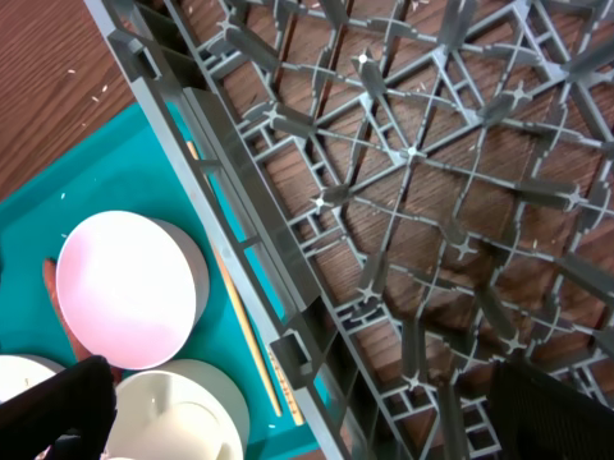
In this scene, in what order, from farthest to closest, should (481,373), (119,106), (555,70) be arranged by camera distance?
(119,106), (481,373), (555,70)

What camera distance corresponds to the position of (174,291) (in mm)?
316

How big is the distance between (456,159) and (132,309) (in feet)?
0.876

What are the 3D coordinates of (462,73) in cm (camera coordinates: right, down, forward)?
(9.8, -9.9, 26.1)

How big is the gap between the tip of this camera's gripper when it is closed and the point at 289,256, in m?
0.183

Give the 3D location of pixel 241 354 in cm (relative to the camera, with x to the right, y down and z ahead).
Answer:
(-5.4, 10.2, 34.0)

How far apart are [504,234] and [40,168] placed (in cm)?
38.8

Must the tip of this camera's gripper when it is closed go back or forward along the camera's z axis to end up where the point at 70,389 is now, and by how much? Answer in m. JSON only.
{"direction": "back", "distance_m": 0.018}

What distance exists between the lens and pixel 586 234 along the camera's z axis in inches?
10.45

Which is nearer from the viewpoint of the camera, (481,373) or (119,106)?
(481,373)

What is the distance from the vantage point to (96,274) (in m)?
0.322

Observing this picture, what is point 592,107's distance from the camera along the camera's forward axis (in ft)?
0.812

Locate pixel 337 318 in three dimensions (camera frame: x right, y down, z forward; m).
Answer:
(0.022, 0.064, 0.301)

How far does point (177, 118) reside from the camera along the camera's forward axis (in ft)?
0.845

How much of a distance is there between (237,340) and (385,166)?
18.2cm

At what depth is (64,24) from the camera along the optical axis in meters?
0.343

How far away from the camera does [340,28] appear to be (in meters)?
0.278

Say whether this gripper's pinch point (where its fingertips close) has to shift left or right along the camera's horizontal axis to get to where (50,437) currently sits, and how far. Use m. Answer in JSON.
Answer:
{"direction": "left", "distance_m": 0.044}

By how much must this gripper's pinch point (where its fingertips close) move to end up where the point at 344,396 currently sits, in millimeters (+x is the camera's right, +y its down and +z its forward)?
(25, 70, 164)

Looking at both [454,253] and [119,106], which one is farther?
[119,106]

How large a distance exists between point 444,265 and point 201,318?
19.8 centimetres

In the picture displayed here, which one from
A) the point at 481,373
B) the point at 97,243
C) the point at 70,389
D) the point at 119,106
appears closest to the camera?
the point at 70,389

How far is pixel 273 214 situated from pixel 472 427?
20.4 centimetres

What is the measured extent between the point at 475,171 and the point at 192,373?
0.814ft

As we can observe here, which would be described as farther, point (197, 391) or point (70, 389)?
point (197, 391)

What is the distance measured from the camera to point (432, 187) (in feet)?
0.925

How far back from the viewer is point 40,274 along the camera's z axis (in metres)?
0.379
